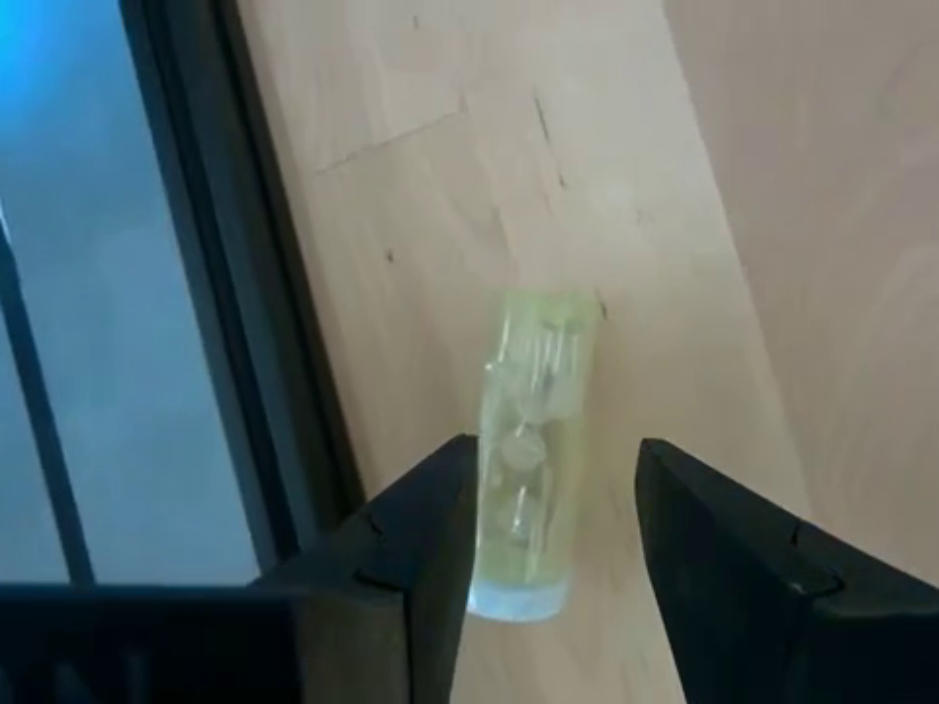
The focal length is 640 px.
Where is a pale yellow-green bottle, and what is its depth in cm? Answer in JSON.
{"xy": [533, 454], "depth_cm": 13.2}
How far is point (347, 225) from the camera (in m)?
0.16
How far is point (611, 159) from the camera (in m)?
0.14
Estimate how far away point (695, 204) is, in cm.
13.1
